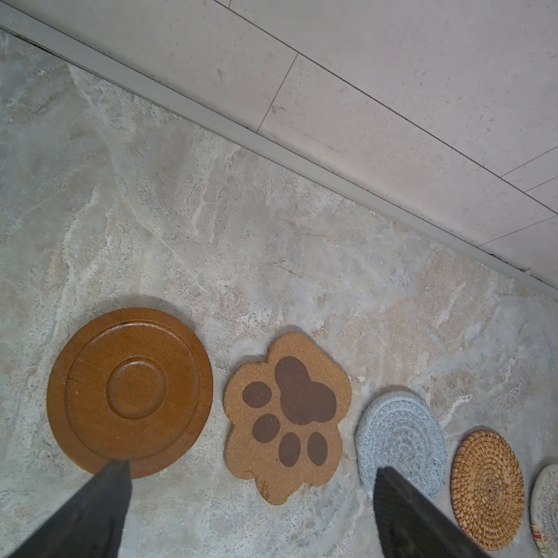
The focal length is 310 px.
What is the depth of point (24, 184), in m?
0.227
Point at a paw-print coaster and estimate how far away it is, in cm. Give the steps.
Location: (286, 415)
Edge pixels: (233, 474), (340, 367)
Size in the image = √((340 - 233)² + (474 - 367)²) = 151 px
True size ≈ 12.3 cm
Distance = focal length · true size / size in the image = 310 · 12.3 / 151 = 25.3 cm
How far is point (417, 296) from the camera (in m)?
0.347
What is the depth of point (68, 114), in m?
0.246
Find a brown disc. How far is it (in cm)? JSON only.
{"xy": [130, 388], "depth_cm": 22.2}
